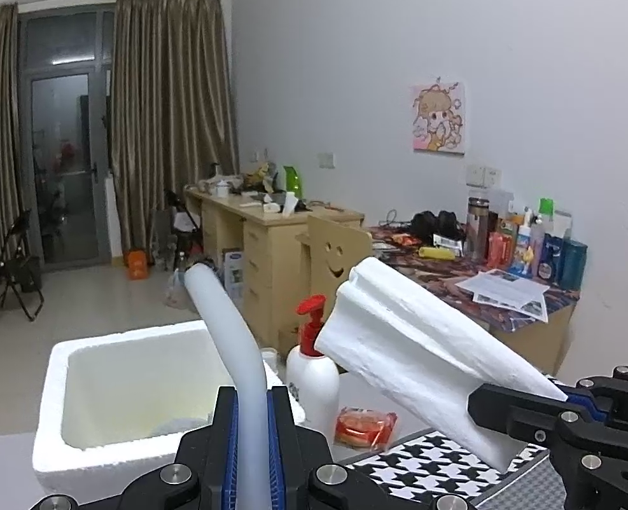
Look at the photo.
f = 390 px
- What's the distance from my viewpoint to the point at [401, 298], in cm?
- 17.4 cm.
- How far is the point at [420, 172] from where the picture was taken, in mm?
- 1722 mm.
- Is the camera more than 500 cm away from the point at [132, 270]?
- Nope.
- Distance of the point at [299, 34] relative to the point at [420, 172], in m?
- 1.484 m.
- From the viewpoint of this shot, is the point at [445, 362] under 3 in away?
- Nope.
